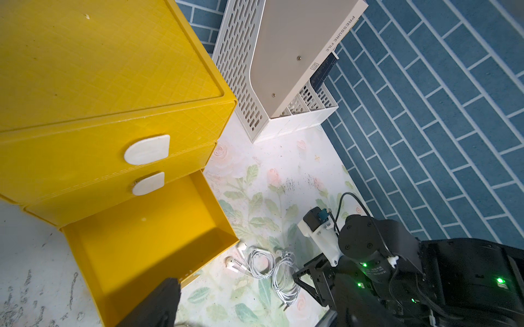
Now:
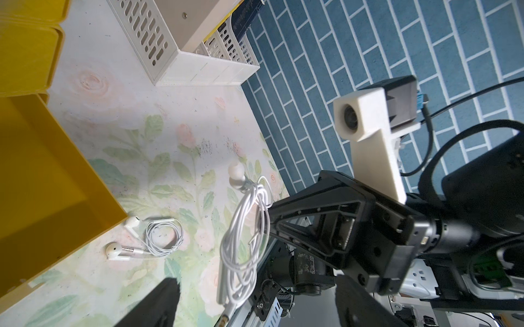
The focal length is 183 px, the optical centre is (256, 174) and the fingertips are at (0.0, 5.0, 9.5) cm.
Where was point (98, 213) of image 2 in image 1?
[221, 235]
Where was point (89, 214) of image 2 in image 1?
[217, 236]
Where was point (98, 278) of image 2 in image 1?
[219, 280]
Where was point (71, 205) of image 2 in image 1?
[208, 229]
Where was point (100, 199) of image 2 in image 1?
[223, 226]
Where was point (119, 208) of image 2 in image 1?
[233, 233]
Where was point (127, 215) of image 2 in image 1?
[238, 239]
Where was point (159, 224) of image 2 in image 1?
[259, 252]
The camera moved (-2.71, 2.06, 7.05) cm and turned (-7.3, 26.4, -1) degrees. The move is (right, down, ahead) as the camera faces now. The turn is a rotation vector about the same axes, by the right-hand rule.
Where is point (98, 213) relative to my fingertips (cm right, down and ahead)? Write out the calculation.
Same point in image 1: (221, 235)
Lens distortion: small
Without the rotation = (221, 235) rotated by (7.3, -26.4, 1) degrees = (119, 219)
Shift in x = 119 - 98 = 21 px
Pixels from centre = 119 - 256 = -137 px
Depth = (focal length * move right - pixels from centre * move ahead) / shift = (183 * (-2.71) - (-137) * 7.05) / 21 = (-495.93 - (-965.85)) / 21 = 469.92 / 21 = 22.4 cm
Right of the camera ≈ -19.2 cm
Down from the camera ≈ 4.3 cm
From the fingertips = (right, down, depth) - fingertips = (-19.2, 4.3, 22.4) - (0.0, 5.0, 9.5) = (-19.2, -0.7, 12.9) cm
Between the fingers? no
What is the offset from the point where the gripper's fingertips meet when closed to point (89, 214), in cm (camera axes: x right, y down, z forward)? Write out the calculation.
Same point in image 1: (217, 236)
Lens distortion: small, but non-square pixels can throw off triangulation
Estimated depth ≈ 22.2 cm
Right of the camera ≈ -20.1 cm
Down from the camera ≈ 4.4 cm
From the fingertips = (right, down, depth) - fingertips = (-20.1, 4.4, 22.2) - (0.0, 5.0, 9.5) = (-20.1, -0.6, 12.7) cm
Between the fingers? no
